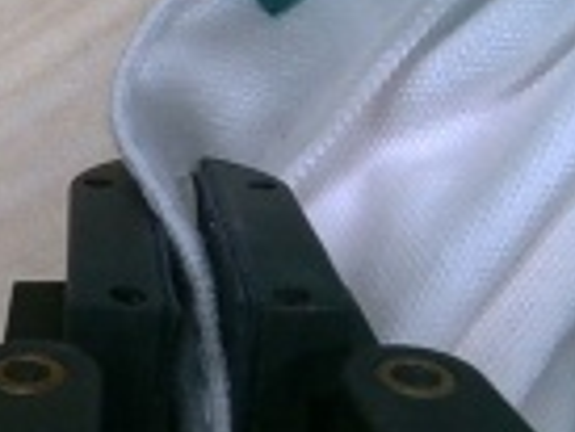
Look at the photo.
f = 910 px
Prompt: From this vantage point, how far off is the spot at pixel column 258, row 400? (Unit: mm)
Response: Approx. 83mm

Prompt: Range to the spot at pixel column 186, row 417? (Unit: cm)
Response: Approx. 9.3cm

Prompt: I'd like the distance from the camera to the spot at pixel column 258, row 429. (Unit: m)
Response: Approx. 0.084m

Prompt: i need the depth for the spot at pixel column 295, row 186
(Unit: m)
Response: Approx. 0.130m

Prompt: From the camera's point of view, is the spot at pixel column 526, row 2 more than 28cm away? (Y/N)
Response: N

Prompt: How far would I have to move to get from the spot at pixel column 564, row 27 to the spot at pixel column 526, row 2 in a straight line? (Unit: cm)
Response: Approx. 0.6cm

